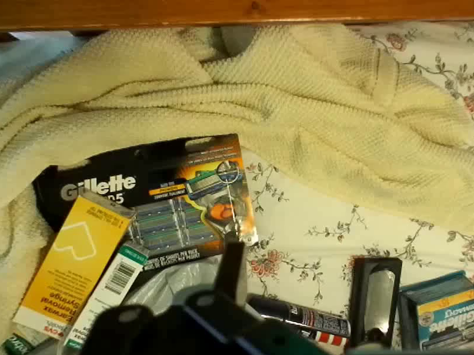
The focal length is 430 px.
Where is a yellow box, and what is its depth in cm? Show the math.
Location: (95, 224)
Opposite edges: (48, 252), (98, 279)
Size in the image = sqrt((98 - 48)^2 + (279 - 252)^2) = 57 px
Real size: about 4.9 cm
Depth = focal length * real size / size in the image = 430 * 4.9 / 57 = 37.0 cm
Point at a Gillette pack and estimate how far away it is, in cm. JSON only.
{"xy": [437, 302], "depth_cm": 54.0}
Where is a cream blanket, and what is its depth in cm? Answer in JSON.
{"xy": [333, 111], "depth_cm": 45.6}
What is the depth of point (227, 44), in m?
0.424
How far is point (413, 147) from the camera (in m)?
0.490
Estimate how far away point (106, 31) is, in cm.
38.1
